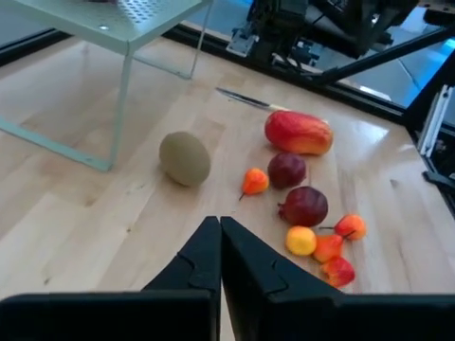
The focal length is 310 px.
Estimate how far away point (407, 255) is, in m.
0.371
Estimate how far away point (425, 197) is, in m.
0.481
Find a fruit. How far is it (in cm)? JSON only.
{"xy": [300, 134], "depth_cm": 44.4}
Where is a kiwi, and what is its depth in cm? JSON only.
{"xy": [184, 156], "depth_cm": 34.6}
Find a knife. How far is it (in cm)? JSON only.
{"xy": [260, 104], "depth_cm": 57.2}
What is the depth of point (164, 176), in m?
0.370
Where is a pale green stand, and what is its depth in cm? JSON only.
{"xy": [123, 25], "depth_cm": 28.3}
